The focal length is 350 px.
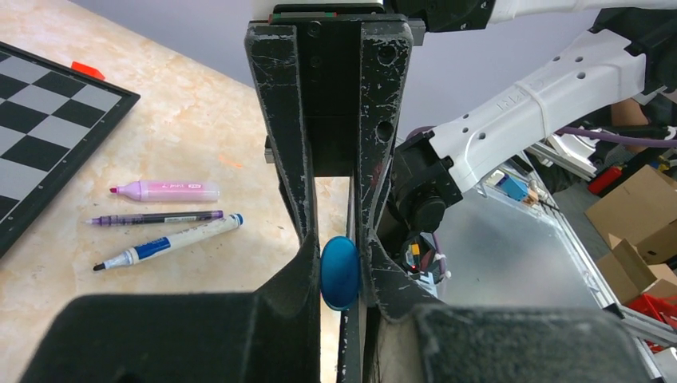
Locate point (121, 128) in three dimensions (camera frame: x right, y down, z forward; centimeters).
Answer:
(-25.9, -7.4, 39.7)

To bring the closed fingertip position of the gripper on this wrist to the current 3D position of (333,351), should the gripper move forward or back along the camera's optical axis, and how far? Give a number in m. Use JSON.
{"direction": "forward", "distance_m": 0.181}

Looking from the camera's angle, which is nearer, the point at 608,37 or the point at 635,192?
the point at 608,37

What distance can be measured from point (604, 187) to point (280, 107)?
4.971m

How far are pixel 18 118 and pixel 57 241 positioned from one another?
0.134m

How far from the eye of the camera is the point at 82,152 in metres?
0.326

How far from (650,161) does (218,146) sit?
5.005m

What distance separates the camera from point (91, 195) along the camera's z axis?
0.324 meters

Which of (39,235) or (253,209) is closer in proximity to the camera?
(39,235)

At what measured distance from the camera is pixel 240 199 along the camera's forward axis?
0.408 metres

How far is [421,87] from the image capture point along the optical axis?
0.652m

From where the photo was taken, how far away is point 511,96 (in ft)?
1.149

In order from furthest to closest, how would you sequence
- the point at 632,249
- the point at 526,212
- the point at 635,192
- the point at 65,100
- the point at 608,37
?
the point at 635,192, the point at 632,249, the point at 526,212, the point at 65,100, the point at 608,37

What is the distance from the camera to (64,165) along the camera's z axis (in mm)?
308

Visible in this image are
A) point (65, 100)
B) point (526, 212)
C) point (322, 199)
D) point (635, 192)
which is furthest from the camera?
point (635, 192)

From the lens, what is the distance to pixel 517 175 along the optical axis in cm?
89.3

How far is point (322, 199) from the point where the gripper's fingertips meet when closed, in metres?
0.332

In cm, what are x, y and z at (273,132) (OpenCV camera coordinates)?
(-3.2, -2.7, 15.8)

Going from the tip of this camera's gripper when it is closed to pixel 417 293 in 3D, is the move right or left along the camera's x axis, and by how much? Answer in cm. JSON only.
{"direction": "right", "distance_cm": 1.7}

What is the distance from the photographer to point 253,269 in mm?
352

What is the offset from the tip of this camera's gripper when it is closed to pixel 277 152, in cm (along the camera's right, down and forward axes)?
(-3.1, -3.7, 1.2)

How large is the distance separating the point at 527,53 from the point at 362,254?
644mm

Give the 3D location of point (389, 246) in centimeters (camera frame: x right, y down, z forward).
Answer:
(5.7, 6.9, 43.3)

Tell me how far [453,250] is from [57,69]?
1.854 feet

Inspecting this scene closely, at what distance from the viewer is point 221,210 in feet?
1.224

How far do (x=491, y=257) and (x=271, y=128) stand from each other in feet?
1.698

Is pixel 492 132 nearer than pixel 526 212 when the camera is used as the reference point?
Yes
